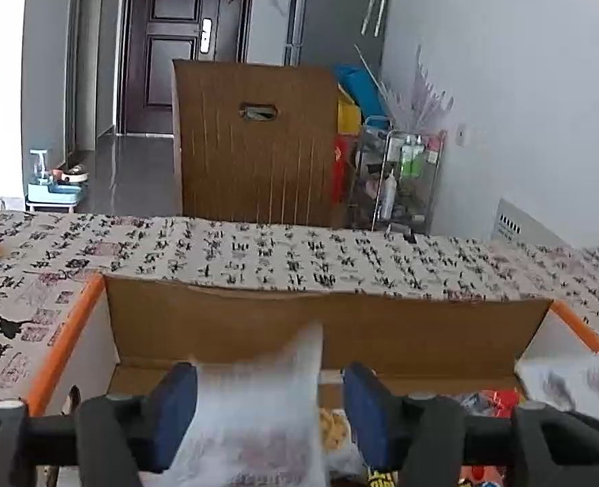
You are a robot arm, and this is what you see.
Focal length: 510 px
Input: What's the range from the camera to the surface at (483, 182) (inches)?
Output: 68.3
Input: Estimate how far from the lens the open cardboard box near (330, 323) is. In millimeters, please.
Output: 337
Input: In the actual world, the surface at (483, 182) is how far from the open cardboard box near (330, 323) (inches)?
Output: 61.5
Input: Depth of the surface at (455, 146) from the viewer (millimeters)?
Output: 1958
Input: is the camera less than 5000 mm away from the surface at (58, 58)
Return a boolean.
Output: True
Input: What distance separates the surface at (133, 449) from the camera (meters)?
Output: 0.088
